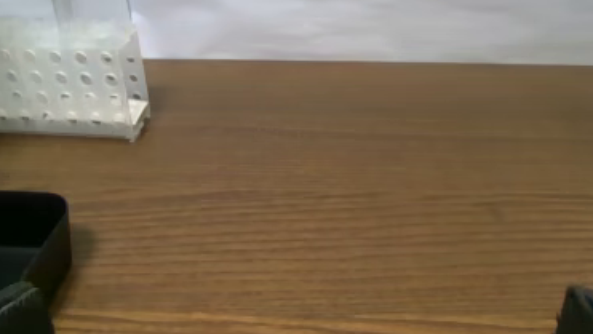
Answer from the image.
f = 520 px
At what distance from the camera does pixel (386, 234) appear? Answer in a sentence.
From the lens, pixel (386, 234) is about 36.4 centimetres away.

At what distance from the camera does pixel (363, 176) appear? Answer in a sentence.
From the lens, pixel (363, 176) is about 42.2 centimetres away.

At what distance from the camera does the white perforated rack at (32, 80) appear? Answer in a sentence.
From the lens, the white perforated rack at (32, 80) is about 44.6 centimetres away.

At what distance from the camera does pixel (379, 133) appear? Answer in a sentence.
From the lens, pixel (379, 133) is about 47.9 centimetres away.

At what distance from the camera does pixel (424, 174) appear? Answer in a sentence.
From the lens, pixel (424, 174) is about 42.3 centimetres away.

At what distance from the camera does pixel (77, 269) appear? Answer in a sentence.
From the lens, pixel (77, 269) is about 33.6 centimetres away.

